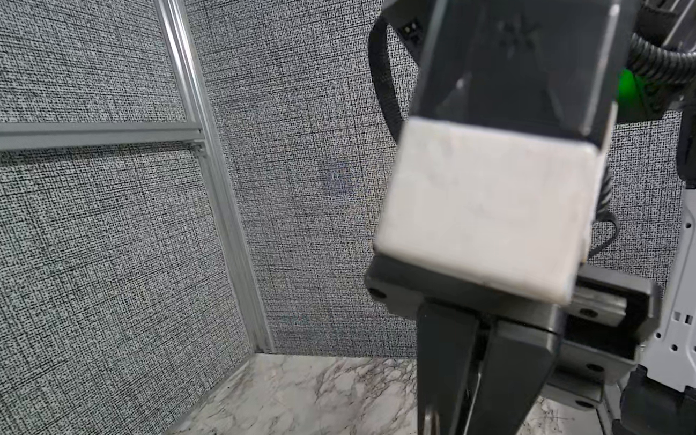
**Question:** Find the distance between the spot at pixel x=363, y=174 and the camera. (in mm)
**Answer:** Roughly 728 mm from the viewpoint.

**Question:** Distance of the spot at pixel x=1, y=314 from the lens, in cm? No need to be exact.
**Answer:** I'd estimate 55 cm.

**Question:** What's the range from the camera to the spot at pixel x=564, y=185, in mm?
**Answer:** I'd estimate 45 mm.

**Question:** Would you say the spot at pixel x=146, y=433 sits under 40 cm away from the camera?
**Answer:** nope

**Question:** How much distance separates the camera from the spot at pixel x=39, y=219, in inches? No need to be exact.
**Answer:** 23 in.

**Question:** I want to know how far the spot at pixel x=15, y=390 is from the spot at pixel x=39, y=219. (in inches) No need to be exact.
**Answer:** Looks like 8 in.

